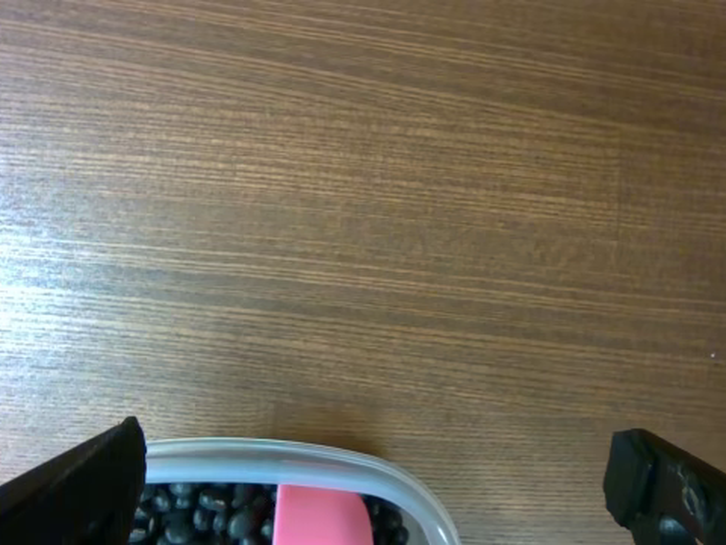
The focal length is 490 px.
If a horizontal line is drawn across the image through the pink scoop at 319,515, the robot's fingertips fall above it.
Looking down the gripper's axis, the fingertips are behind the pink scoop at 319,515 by 4.8 centimeters.
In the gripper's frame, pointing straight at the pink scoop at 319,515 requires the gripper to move down.
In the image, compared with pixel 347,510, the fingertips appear higher.
